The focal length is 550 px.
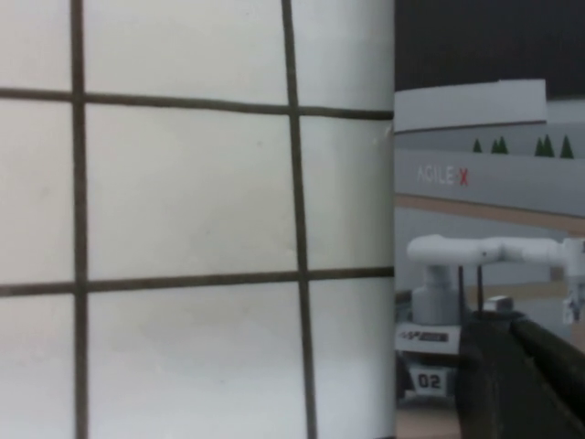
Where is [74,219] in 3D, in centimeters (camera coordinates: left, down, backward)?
(6.5, -0.2, -16.7)

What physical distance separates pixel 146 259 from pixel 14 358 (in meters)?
0.045

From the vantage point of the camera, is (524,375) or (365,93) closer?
(524,375)

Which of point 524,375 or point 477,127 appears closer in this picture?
point 524,375

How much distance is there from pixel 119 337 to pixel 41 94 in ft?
0.254

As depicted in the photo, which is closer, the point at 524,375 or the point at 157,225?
the point at 524,375

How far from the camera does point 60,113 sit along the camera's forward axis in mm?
170

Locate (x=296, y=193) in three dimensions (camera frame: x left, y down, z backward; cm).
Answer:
(-0.3, -1.1, -19.0)

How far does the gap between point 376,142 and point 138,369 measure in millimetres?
111

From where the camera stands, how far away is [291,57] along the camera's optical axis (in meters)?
0.196

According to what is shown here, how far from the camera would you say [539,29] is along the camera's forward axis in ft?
0.579

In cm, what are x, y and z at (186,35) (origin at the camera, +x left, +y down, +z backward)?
(3.4, -6.3, -18.3)

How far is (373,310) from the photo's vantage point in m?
0.190

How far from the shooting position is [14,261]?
0.160 meters

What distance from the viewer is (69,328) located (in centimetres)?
16.2

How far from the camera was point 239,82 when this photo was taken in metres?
0.188

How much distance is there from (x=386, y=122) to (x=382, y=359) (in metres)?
0.084

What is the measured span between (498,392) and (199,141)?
0.414 ft

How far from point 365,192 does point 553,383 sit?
116mm

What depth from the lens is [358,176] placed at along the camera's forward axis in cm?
19.8

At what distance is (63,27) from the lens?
0.567 feet
